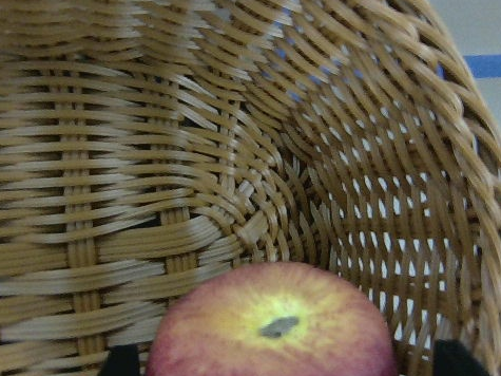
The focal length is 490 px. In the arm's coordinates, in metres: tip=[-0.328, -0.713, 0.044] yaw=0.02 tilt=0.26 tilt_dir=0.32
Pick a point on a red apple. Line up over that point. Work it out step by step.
Red apple: pixel (273, 346)
Spot straight below the gripper: (282, 354)
Gap right in the image: about -0.010 m
Gap up in the image: about 0.012 m
Image right, in the arm's axes = (cos(yaw), sin(yaw)) = (cos(0.02), sin(0.02)) = (1.000, 0.020)
Image up, in the arm's axes = (-sin(yaw), cos(yaw)) = (-0.020, 1.000)
Move = gap right * image right + gap up * image up = -0.010 * (1.000, 0.020) + 0.012 * (-0.020, 1.000) = (-0.010, 0.012) m
Goal = tip + move = (-0.328, -0.713) + (-0.010, 0.012) = (-0.338, -0.701) m
Distance to move = sqrt((-0.010)^2 + 0.012^2) = 0.016 m
Lined up already (within 0.02 m)? 0.016 < 0.02, so yes
